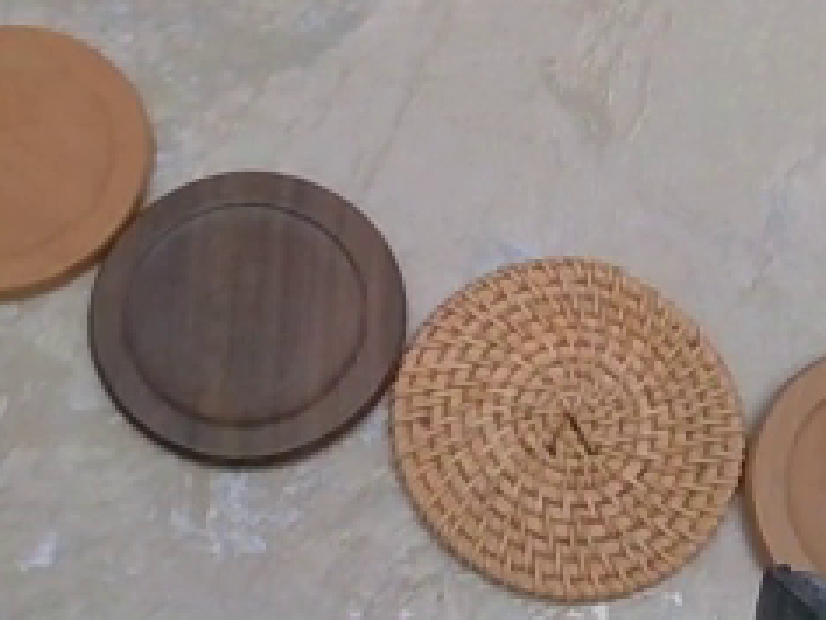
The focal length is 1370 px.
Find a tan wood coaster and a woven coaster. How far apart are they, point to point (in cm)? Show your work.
Tan wood coaster: pixel (1, 148), depth ≈ 40.3 cm
Woven coaster: pixel (568, 422), depth ≈ 38.0 cm
Gap across the image ≈ 18.4 cm
Depth gap = 40.3 − 38.0 = 2.3 cm
Straight-line distance = √(gap across the image² + depth gap²) = √(18.4² + 2.3²) = 18.5 cm
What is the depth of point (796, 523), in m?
0.37
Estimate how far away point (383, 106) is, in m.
0.42
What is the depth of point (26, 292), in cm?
39.1
